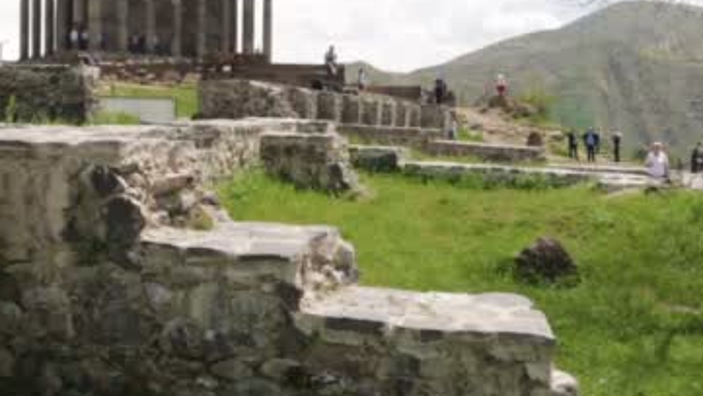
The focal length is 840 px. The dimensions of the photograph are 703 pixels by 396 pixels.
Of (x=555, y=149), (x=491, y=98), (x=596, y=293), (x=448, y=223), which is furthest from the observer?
(x=491, y=98)

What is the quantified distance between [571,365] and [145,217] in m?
4.28

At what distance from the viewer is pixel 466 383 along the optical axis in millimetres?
4542

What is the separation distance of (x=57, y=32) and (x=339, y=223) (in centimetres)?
3822

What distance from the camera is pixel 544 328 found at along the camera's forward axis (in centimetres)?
462

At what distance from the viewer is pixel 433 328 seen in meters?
4.52

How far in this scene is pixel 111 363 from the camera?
16.3 ft

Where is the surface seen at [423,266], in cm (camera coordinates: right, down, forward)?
(78, 74, 919)

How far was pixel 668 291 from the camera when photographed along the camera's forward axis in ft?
30.0

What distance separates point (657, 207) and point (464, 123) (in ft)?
62.2

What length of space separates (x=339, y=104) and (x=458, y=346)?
54.5 feet

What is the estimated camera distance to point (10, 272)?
16.6 ft

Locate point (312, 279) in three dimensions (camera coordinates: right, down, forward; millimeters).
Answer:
(-235, 489, 5023)

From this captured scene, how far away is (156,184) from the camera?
5.36 metres

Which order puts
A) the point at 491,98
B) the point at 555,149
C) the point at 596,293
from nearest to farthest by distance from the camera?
1. the point at 596,293
2. the point at 555,149
3. the point at 491,98

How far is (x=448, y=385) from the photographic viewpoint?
15.0 ft

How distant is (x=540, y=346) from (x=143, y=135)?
2.95 m

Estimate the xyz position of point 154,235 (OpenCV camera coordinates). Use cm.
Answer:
(-119, 22, 499)

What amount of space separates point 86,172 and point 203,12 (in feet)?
133

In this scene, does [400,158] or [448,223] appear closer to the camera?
[448,223]

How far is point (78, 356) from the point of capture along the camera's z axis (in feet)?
16.4

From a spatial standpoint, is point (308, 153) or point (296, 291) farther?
point (308, 153)
